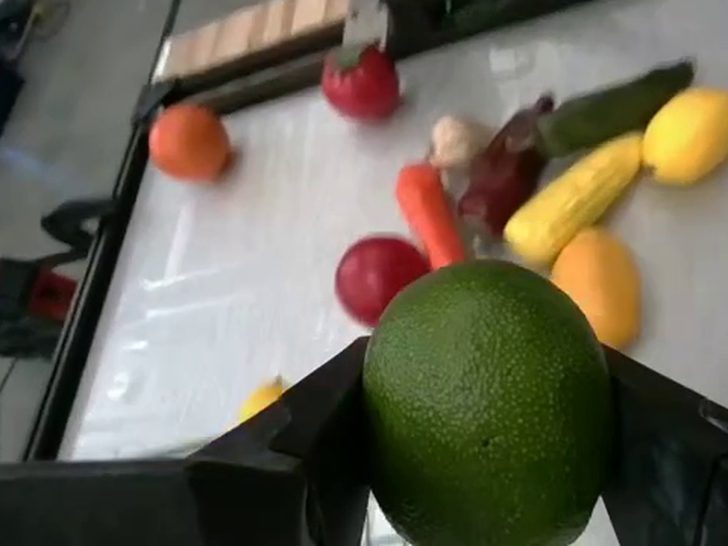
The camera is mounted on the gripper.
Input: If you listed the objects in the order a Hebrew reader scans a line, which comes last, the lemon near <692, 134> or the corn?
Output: the corn
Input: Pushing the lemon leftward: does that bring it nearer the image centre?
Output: yes
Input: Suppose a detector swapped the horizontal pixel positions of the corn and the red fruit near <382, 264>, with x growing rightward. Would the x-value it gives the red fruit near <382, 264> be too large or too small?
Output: too large
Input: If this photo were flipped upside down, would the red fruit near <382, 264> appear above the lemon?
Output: yes
